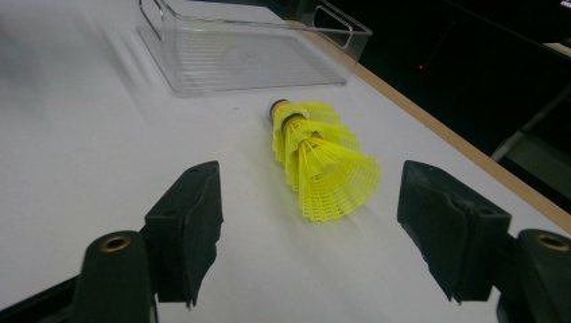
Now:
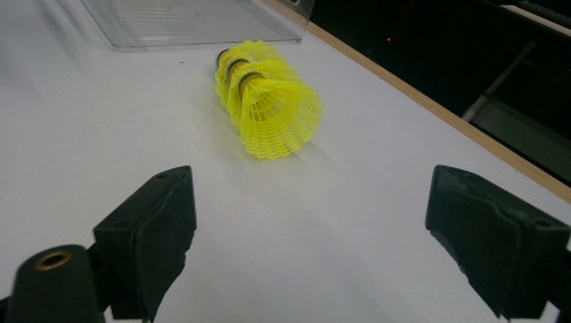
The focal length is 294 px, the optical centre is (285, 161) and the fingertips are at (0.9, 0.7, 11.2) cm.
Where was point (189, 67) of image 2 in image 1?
[241, 114]
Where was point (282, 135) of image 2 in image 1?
[334, 195]
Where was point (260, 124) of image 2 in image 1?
[314, 183]
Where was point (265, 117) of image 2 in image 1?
[319, 176]
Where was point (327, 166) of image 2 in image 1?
[379, 230]
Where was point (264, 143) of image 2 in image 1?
[317, 203]
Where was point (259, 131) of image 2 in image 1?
[312, 190]
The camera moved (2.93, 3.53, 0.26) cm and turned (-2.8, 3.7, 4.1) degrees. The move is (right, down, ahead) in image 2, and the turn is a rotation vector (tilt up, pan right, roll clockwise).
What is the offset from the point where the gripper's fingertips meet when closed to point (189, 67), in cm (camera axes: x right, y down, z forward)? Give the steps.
Same point in image 1: (241, 114)
Lens distortion: small
With the camera's turn undone = (241, 114) rotated by (2.8, -3.7, -4.1) degrees = (217, 103)
Disparity in y = 103 - 67 = 36 px
Pixels from centre = 103 - 161 = -58 px
Depth = (focal length × move down - pixels from centre × move ahead) / disparity = (294 × 3.53 - (-58) × 0.26) / 36 = (1037.82 - (-15.08)) / 36 = 1052.9 / 36 = 29.2 cm
Right of the camera = (x - centre x) × depth / focal length = (189 - 285) × 29.2 / 294 = -9.5 cm
Down from the camera = (y - centre y) × depth / focal length = (67 - 161) × 29.2 / 294 = -9.3 cm
Offset = (right, down, depth) - fingertips = (-9.5, -9.3, 29.2) - (0.9, 0.7, 11.2) = (-10.4, -10.0, 18.0) cm
Would the fingertips close on that exact spot? no
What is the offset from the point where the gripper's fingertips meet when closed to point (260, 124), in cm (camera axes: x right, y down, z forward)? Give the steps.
Same point in image 1: (314, 183)
Lens distortion: small
With the camera's turn undone = (314, 183) rotated by (2.8, -3.7, -4.1) degrees = (296, 167)
Disparity in y = 167 - 124 = 43 px
Pixels from centre = 167 - 161 = 6 px
Depth = (focal length × move down - pixels from centre × move ahead) / disparity = (294 × 3.53 - 6 × 0.26) / 43 = (1037.82 - 1.56) / 43 = 1036.26 / 43 = 24.1 cm
Right of the camera = (x - centre x) × depth / focal length = (260 - 285) × 24.1 / 294 = -2.0 cm
Down from the camera = (y - centre y) × depth / focal length = (124 - 161) × 24.1 / 294 = -3.0 cm
Offset = (right, down, depth) - fingertips = (-2.0, -3.0, 24.1) - (0.9, 0.7, 11.2) = (-2.9, -3.7, 12.9) cm
Would the fingertips close on that exact spot? no
